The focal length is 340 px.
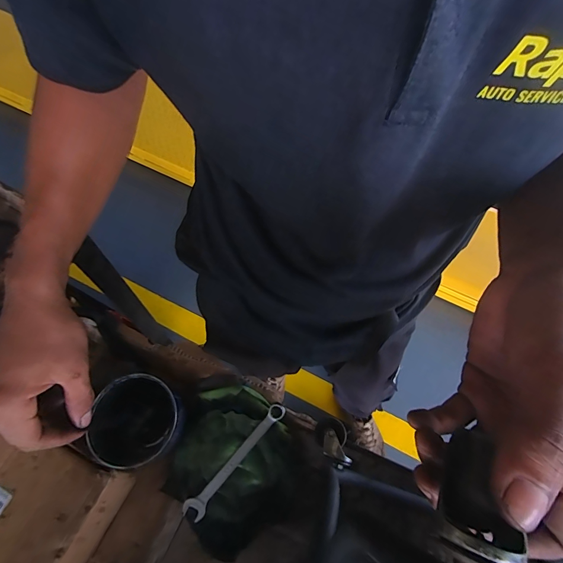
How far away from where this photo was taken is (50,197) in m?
0.315

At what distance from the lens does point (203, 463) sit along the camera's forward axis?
17.45 inches

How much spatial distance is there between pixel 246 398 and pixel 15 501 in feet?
0.892

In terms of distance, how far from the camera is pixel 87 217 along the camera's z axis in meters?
0.353

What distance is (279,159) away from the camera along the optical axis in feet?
0.727

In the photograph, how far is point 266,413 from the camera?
17.47 inches

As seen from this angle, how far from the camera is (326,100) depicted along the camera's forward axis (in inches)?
7.11

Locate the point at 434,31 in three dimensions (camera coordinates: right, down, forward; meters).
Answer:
(0.062, -0.101, 0.138)

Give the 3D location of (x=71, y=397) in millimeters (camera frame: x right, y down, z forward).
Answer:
(-199, 110, 323)

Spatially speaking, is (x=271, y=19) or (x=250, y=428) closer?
(x=271, y=19)

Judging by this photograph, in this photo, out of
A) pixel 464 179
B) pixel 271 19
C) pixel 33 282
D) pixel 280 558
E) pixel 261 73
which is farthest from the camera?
pixel 280 558

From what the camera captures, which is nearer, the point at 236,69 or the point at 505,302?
the point at 236,69

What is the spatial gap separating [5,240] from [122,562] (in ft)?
1.749

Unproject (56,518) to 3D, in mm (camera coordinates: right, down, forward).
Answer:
(-243, 256, 368)

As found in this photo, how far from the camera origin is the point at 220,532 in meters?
0.419

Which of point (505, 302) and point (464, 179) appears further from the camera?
point (464, 179)

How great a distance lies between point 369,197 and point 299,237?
0.085 meters

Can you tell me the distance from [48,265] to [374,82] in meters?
0.305

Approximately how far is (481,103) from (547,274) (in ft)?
0.326

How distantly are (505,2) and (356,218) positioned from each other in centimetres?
13.0

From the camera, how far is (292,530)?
428 mm

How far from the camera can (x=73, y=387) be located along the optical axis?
321mm

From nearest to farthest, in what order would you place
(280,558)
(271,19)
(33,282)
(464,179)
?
(271,19) → (464,179) → (33,282) → (280,558)
